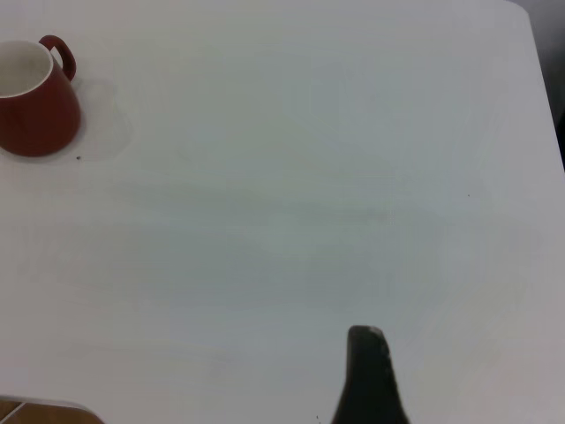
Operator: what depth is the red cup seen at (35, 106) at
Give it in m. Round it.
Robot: about 0.50 meters
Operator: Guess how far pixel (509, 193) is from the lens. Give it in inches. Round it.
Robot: about 22 inches
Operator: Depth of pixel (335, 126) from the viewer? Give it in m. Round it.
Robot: about 0.60 meters
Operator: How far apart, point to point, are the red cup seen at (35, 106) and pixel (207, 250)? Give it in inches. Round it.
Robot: about 8 inches
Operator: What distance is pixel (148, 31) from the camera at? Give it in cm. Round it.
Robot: about 66 centimeters
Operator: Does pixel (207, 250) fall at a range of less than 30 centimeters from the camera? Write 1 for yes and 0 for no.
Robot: 0
